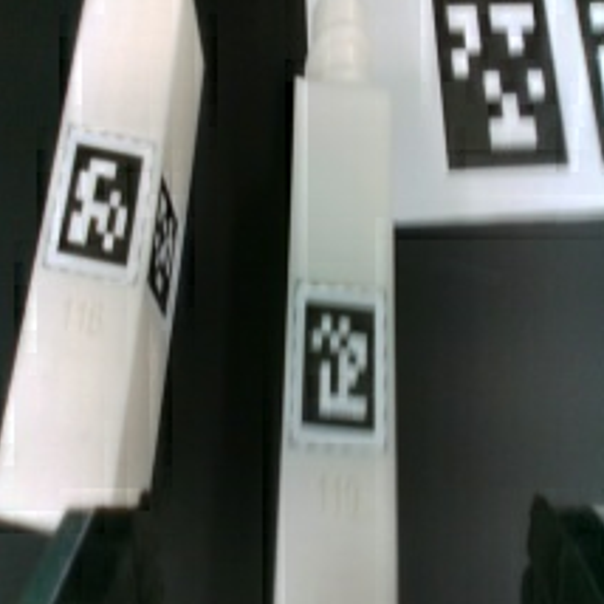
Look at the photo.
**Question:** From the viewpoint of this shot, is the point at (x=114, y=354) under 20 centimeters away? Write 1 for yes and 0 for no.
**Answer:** 1

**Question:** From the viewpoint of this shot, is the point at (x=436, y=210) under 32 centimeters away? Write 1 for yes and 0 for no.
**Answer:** 1

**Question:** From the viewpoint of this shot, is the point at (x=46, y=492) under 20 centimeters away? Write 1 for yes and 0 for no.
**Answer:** 1

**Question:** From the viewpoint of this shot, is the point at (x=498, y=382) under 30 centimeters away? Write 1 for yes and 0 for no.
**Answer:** 1

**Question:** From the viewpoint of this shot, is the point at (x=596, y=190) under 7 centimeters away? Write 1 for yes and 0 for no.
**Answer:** 0

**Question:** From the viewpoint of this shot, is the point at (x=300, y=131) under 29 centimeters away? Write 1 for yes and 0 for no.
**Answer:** 1

